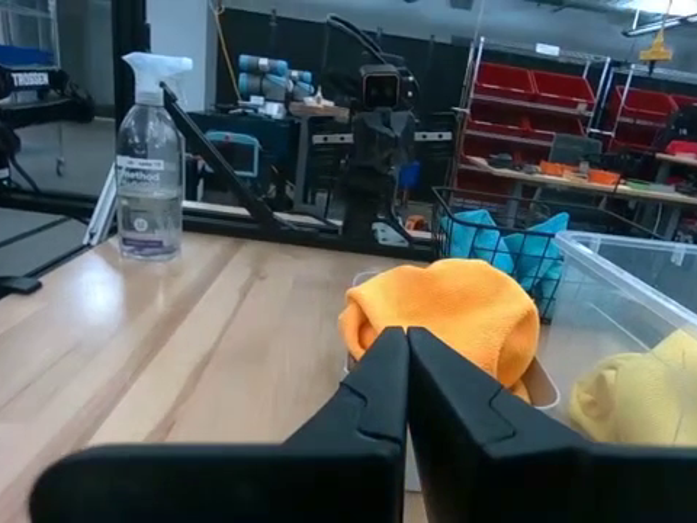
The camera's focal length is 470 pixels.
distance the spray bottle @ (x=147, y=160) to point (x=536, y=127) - 411.6 cm
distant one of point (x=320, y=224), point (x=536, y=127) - Point (x=536, y=127)
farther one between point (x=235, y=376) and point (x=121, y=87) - Point (x=121, y=87)
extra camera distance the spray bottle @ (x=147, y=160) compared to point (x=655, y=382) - 27.7 cm
